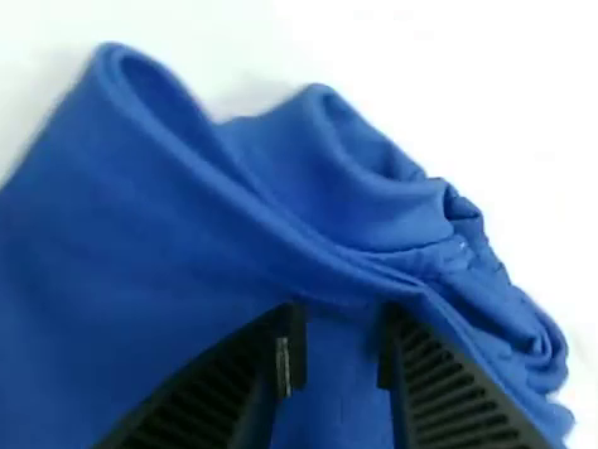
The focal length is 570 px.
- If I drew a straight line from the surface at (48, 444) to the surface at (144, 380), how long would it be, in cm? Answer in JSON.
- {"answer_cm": 3.0}
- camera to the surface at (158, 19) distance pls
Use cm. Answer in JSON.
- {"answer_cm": 13.0}
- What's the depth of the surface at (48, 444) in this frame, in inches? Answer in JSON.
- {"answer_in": 5.8}
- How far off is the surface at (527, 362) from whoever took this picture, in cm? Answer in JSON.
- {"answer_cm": 13.6}
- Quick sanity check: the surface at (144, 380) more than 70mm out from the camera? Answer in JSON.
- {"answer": true}
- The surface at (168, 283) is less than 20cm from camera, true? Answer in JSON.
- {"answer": true}
